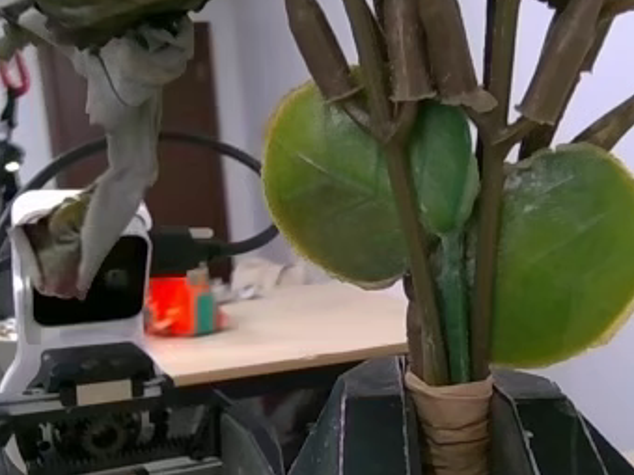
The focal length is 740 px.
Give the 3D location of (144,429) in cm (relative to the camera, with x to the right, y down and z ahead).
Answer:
(-6.4, 7.2, 27.6)

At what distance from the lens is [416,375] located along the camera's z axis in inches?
3.51

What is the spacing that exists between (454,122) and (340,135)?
14 millimetres

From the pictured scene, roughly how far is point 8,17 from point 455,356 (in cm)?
7.7

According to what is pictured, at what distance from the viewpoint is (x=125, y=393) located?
26.8cm

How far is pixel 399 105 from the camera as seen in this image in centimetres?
8.4

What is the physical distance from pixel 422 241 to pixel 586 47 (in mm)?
28

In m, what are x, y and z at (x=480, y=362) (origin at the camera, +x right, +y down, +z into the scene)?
(0.019, 0.015, 0.085)

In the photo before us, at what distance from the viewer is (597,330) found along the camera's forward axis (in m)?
0.08

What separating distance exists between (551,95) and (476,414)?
38 mm

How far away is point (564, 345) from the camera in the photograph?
84 millimetres

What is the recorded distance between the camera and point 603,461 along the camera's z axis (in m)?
0.07

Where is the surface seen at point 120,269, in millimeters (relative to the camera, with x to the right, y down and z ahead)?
(-75, 13, 290)

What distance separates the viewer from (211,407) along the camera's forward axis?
28.0cm

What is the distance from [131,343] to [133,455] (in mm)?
46

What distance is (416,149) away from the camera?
8.5cm

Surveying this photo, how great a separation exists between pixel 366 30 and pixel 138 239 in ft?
0.71

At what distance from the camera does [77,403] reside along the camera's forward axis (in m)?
0.26
